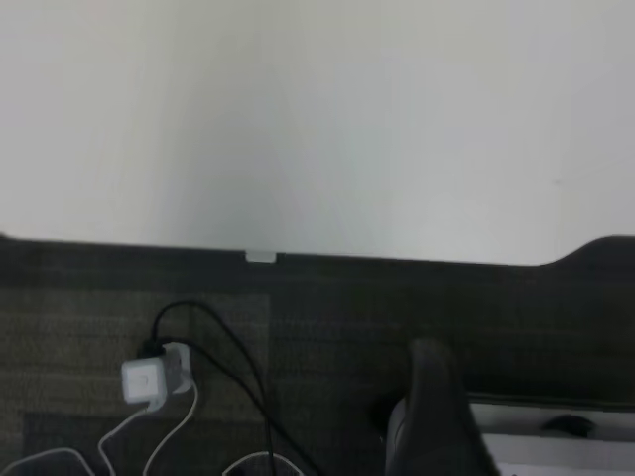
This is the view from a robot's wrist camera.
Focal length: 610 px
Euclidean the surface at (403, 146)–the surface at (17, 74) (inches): 11
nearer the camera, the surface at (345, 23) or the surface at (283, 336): surface at (345, 23)
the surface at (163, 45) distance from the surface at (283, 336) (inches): 33
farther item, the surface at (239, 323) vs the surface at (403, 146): surface at (239, 323)
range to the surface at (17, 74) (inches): 18
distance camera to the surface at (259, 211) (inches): 18
